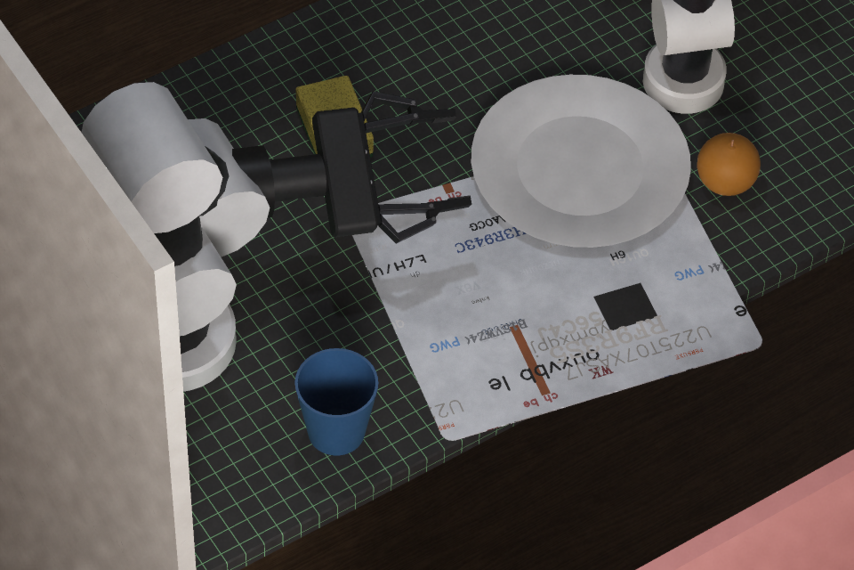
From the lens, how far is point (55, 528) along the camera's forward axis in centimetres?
348.1

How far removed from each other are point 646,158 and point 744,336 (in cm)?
26.2

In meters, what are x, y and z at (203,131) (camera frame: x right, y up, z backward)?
(-0.240, 0.165, -3.185)

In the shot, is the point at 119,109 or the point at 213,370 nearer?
the point at 119,109

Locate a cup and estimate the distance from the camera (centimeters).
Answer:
[336, 398], 319.8 centimeters

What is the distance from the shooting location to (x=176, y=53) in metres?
4.502

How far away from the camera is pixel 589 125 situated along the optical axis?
11.308 ft

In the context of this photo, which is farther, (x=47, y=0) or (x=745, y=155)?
(x=47, y=0)

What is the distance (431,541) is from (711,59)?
0.876 m

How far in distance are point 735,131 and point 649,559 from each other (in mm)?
777

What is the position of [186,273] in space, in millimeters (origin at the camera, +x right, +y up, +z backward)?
(-249, 12, -3073)

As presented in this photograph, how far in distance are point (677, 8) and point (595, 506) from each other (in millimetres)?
922

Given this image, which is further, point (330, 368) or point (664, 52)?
point (664, 52)

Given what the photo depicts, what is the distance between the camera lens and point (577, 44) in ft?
11.570

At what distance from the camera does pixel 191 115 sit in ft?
11.309

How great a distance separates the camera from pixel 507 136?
342.6 centimetres

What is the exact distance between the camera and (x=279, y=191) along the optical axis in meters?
3.200

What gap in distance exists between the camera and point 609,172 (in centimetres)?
340.6
